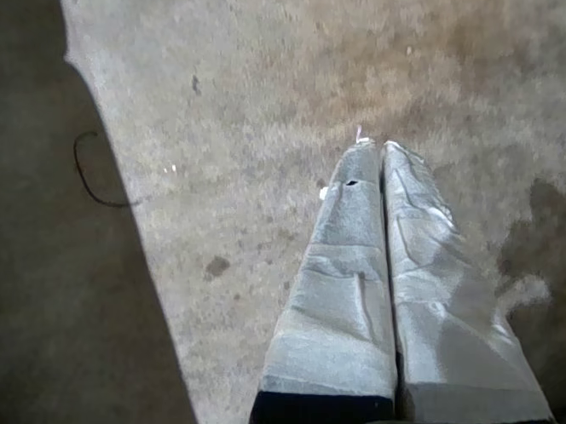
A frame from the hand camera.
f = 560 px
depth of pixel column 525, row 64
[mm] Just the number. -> 538
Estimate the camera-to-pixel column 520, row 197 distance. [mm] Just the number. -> 543
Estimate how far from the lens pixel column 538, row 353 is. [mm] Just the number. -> 549
